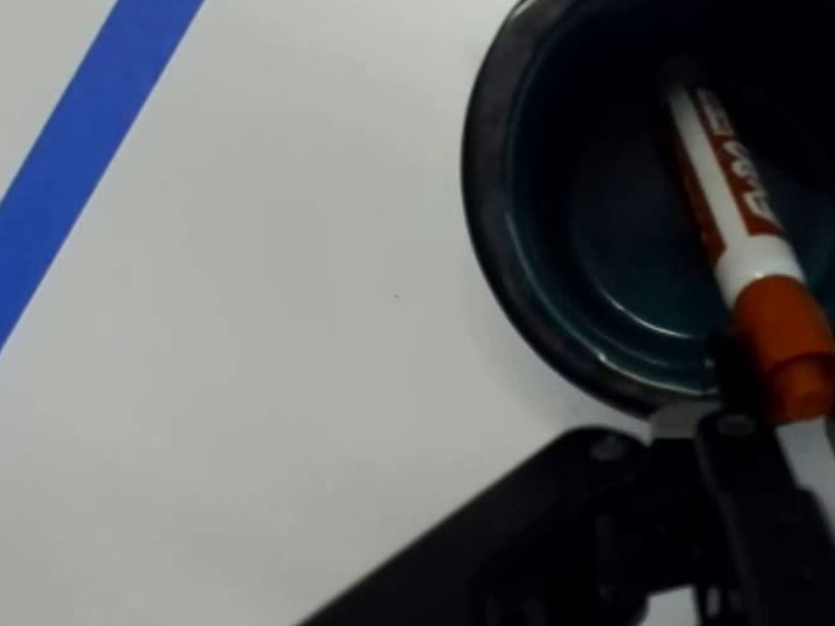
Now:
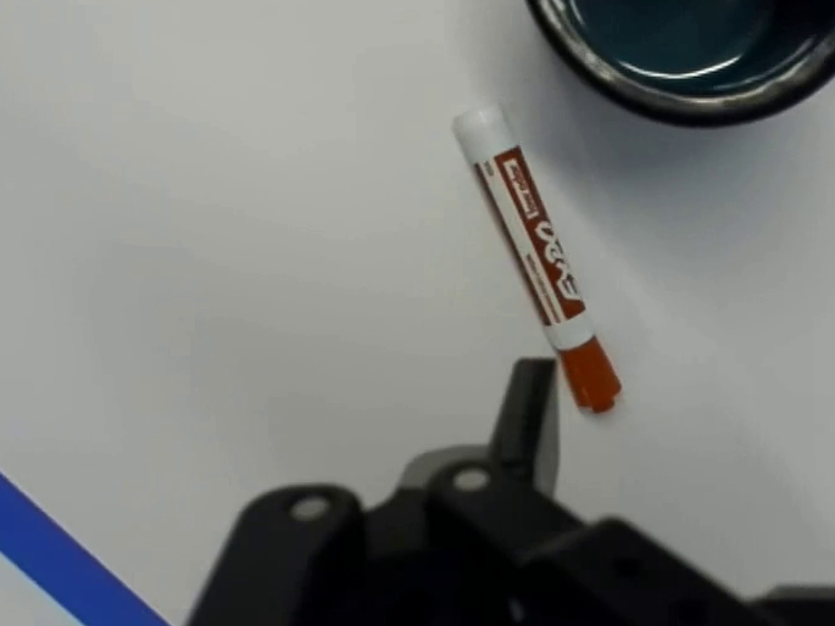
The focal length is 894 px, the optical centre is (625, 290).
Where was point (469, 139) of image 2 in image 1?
hidden
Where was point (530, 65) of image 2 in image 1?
hidden
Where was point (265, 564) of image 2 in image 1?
on the gripper
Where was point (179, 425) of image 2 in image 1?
out of view
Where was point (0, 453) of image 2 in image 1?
out of view
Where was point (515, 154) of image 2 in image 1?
hidden
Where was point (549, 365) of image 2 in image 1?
on the gripper
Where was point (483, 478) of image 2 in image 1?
on the gripper
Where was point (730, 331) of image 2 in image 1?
out of view
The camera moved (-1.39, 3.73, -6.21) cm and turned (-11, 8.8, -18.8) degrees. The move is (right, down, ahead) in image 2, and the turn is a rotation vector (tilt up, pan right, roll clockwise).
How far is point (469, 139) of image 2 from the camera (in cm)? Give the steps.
Same point in image 1: hidden, so can't triangulate
Depth: about 30.7 cm
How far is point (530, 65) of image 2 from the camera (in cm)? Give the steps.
Same point in image 1: hidden, so can't triangulate
Depth: about 32.0 cm
